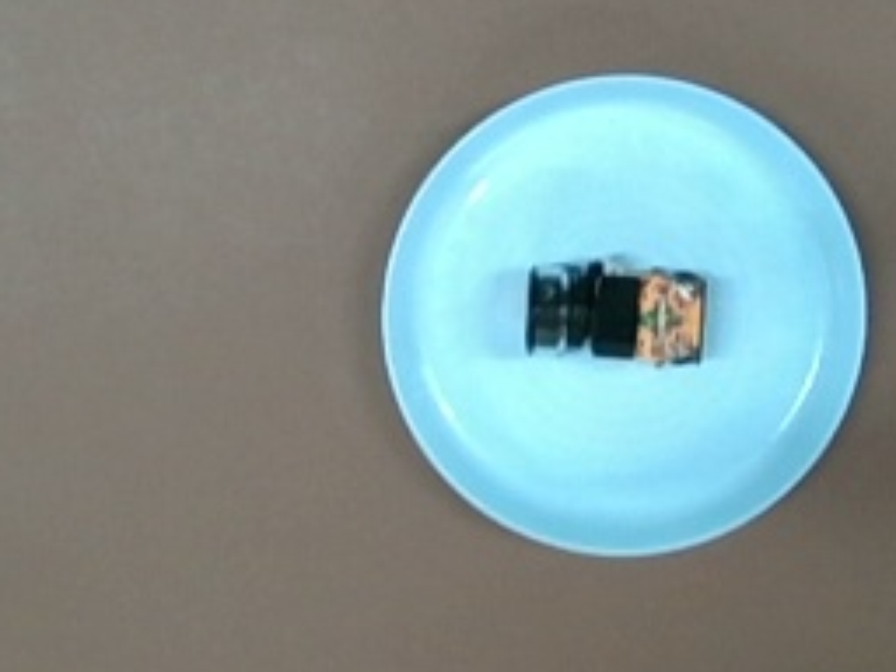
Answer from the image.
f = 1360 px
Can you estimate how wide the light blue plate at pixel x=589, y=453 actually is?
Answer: 186 millimeters
